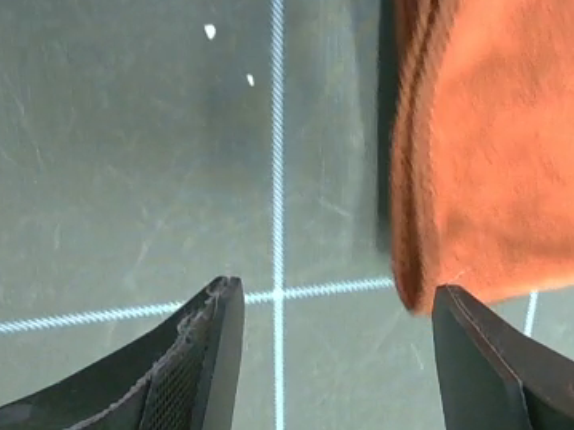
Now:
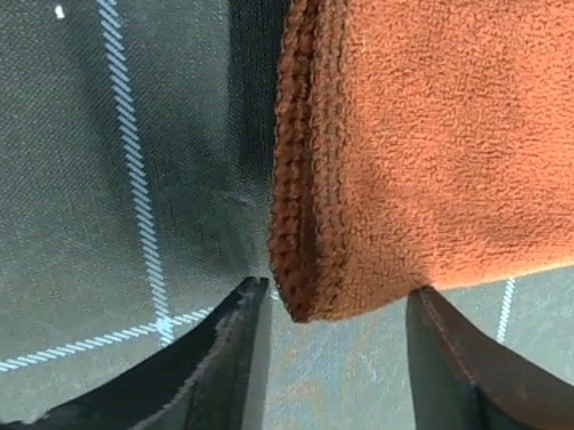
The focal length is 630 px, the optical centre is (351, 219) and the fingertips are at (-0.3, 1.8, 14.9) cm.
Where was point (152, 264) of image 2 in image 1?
[277, 249]
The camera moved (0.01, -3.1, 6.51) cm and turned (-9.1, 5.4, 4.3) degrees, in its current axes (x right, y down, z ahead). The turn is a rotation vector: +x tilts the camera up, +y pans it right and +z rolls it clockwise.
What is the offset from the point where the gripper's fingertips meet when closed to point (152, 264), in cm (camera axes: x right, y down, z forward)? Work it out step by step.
Match in image 1: (277, 249)
Lens distortion: small
Without the rotation = (277, 249) rotated by (9.1, -5.4, -4.3) degrees = (214, 156)
Parallax in y = 156 - 264 = -108 px
Pixels from centre = 156 - 219 = -63 px
Depth = (focal length · move down - pixels from centre · move ahead) / parallax = (630 · (-3.1) - (-63) · 6.51) / (-108) = (-1953 - (-410.13)) / (-108) = -1542.87 / (-108) = 14.3 cm
Right of the camera = (x - centre x) · depth / focal length = (152 - 351) · 14.3 / 630 = -4.5 cm
Down from the camera = (y - centre y) · depth / focal length = (264 - 219) · 14.3 / 630 = 1.0 cm
From the fingertips = (right, down, depth) - fingertips = (-4.5, 1.0, 14.3) - (-0.3, 1.8, 14.9) = (-4.2, -0.8, -0.6) cm
Between the fingers? maybe
